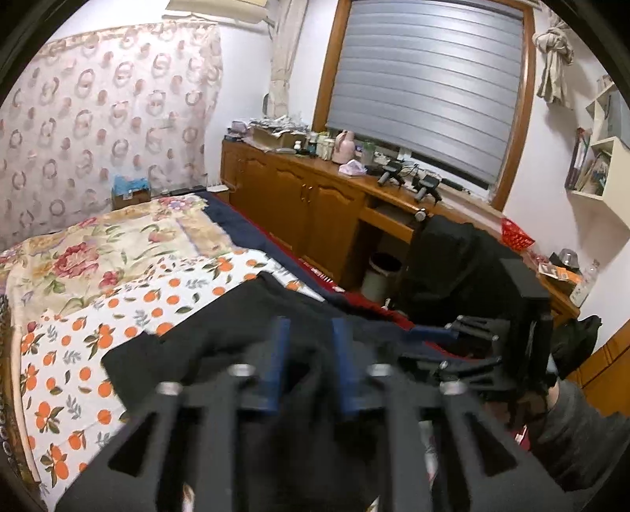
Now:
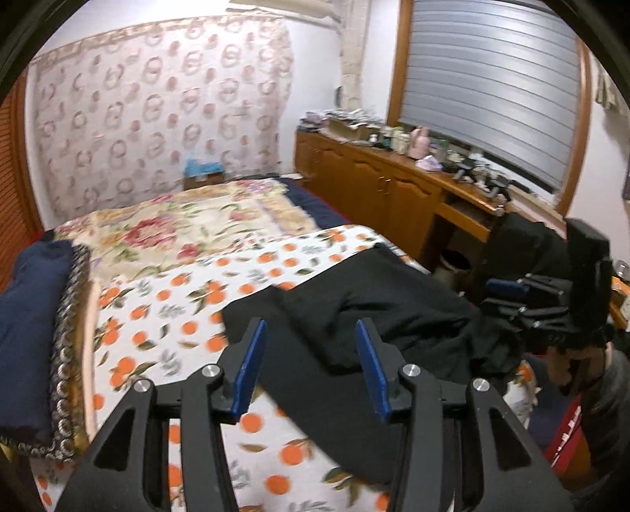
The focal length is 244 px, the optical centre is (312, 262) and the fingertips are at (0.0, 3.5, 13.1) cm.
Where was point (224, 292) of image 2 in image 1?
[111, 337]
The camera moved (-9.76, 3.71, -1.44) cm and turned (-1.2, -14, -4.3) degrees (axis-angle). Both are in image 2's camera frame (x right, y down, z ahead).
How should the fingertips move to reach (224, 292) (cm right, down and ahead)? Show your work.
In image 1: (111, 337)
Lens distortion: too large to triangulate
Estimated depth ≈ 31.8 cm
Right of the camera ≈ -12.1 cm
Down from the camera ≈ 4.2 cm
Offset = (right, down, depth) - fingertips = (-12.1, 4.2, 31.8) - (0.0, 3.5, 13.1) = (-12.1, 0.7, 18.7) cm
Between the fingers? no
